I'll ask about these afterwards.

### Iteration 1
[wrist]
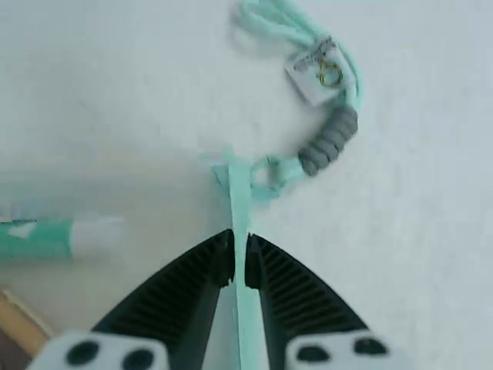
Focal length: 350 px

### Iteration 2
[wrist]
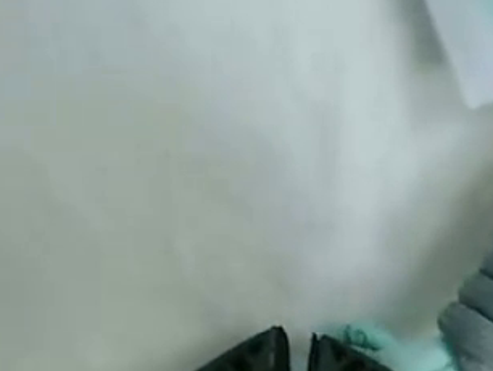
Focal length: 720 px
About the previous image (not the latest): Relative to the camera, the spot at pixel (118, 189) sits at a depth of 18.9 centimetres.
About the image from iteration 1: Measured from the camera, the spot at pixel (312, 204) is 19.0 centimetres away.
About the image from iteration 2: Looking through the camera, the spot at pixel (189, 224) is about 13.2 centimetres away.
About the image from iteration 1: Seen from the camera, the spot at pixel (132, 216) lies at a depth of 18.7 centimetres.
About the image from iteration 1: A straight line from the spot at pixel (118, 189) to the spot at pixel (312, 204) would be 10.6 centimetres long.
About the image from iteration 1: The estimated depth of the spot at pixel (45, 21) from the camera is 19.7 centimetres.
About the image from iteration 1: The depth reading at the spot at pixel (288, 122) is 19.4 centimetres.
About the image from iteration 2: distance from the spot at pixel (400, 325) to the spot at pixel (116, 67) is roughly 6.6 centimetres
